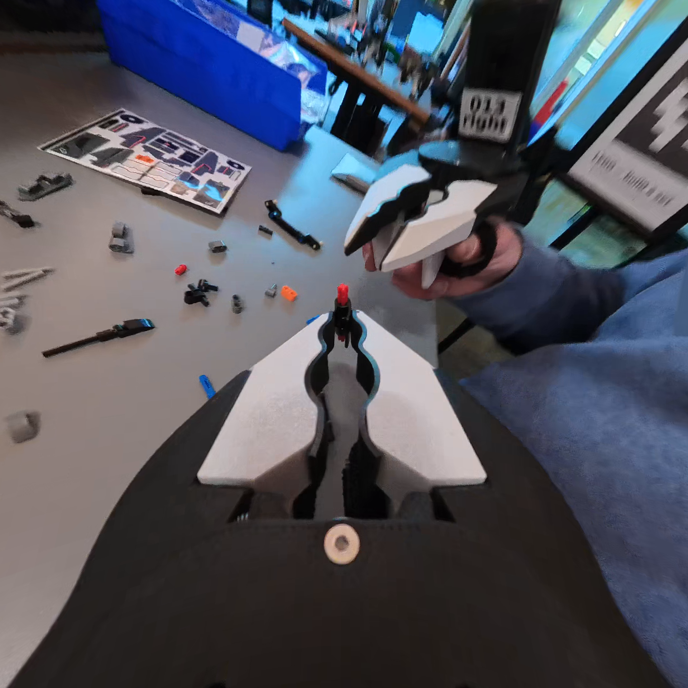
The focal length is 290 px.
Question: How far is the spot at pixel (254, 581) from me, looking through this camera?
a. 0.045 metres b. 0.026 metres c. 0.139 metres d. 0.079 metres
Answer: a. 0.045 metres

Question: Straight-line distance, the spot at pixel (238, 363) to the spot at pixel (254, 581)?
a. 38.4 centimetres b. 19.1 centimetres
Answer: b. 19.1 centimetres

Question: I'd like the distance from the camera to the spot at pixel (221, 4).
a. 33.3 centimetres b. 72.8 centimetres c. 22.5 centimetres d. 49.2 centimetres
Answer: d. 49.2 centimetres

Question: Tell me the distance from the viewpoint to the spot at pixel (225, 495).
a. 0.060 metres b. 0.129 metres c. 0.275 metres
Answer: a. 0.060 metres

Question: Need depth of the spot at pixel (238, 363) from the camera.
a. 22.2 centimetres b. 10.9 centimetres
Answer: a. 22.2 centimetres

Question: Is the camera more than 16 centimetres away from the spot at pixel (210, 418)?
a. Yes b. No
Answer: b. No

